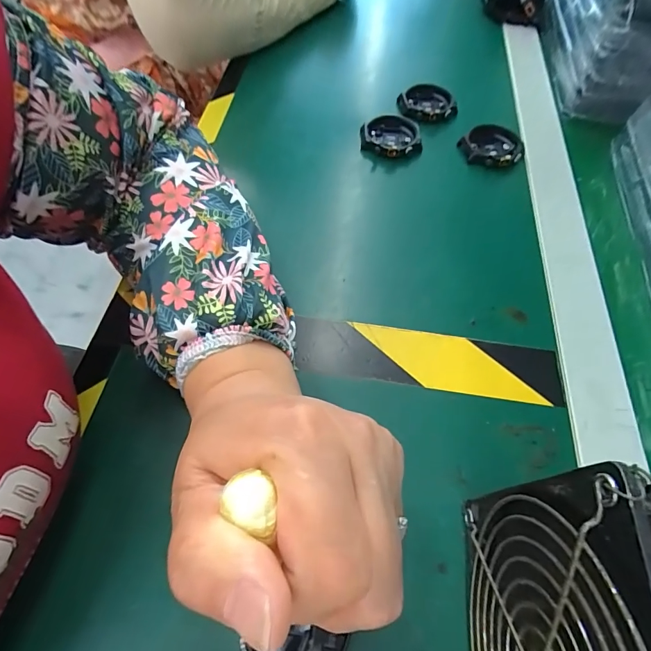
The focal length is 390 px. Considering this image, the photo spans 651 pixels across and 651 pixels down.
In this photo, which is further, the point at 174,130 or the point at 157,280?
the point at 174,130

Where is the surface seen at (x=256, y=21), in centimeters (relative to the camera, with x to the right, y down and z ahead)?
(-7.4, -32.4, 41.2)

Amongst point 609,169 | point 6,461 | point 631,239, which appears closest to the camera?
point 6,461

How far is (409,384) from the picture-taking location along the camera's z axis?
0.797 ft

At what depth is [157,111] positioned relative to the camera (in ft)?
0.716

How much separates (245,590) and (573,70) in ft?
1.754

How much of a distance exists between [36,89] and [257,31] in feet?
1.111

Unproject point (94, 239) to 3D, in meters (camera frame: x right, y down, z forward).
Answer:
(-0.136, -0.050, 0.227)

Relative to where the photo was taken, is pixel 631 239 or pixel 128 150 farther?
pixel 631 239

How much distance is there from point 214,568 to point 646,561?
0.104m

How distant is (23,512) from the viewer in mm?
153

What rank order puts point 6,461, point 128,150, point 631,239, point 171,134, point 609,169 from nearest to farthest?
point 6,461 < point 128,150 < point 171,134 < point 631,239 < point 609,169

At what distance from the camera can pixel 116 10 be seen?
0.507 meters

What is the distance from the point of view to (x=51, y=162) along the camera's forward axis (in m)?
0.177

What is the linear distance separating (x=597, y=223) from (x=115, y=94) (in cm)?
40.8

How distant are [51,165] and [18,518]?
15.1cm

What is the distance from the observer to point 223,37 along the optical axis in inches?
15.77

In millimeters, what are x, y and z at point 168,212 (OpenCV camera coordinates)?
(-84, -61, 208)

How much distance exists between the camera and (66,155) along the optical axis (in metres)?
0.181

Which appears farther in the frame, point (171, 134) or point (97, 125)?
point (171, 134)

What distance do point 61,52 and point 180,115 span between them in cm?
6.3

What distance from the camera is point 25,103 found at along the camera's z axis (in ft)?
0.541

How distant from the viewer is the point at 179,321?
179mm
